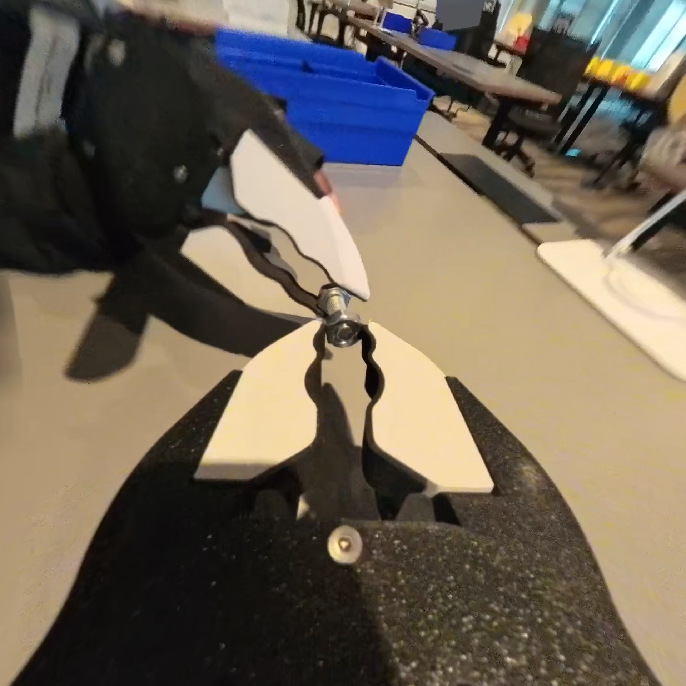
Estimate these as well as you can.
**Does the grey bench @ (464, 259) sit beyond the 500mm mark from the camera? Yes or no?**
no

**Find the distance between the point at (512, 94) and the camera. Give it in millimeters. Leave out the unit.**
1874

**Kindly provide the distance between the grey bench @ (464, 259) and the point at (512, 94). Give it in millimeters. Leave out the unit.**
2357

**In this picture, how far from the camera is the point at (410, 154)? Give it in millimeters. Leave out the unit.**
538

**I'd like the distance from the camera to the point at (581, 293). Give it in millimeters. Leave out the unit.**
343

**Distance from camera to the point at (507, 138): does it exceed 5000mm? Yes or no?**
no

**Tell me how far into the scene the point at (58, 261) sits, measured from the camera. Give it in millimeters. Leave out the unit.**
225

